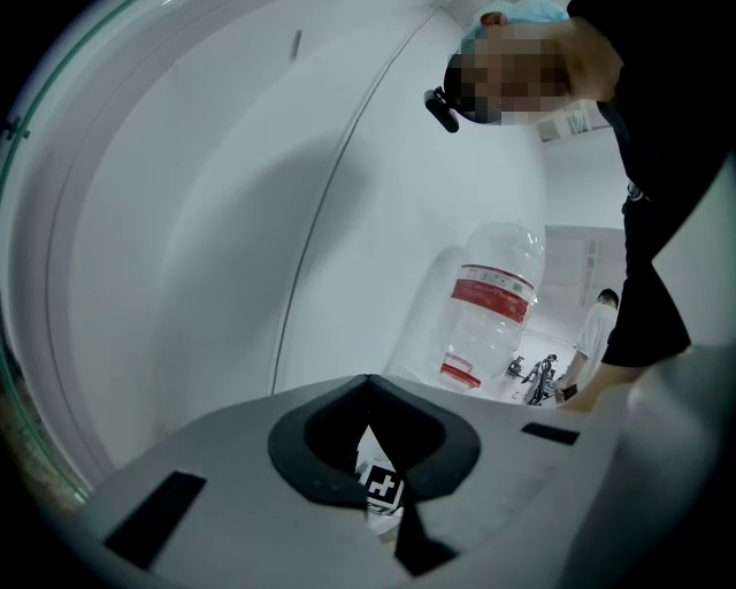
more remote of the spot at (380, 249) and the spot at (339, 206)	The spot at (380, 249).
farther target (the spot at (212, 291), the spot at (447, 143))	The spot at (447, 143).
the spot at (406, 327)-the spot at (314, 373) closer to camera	The spot at (314, 373).
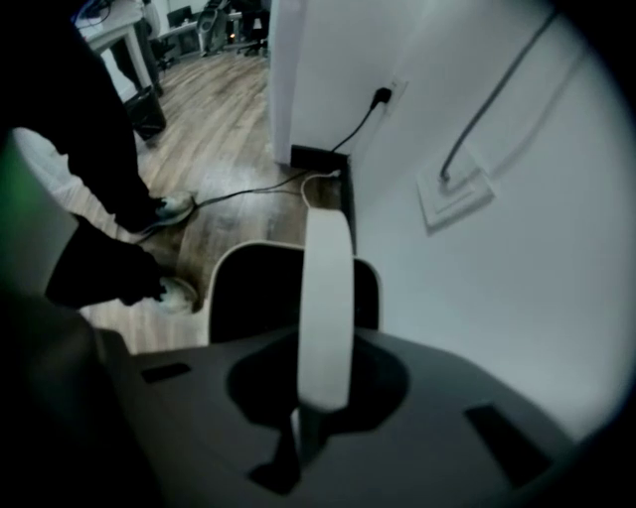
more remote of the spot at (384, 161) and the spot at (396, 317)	The spot at (384, 161).
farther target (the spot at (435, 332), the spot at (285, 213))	The spot at (285, 213).
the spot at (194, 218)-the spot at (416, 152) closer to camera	The spot at (416, 152).
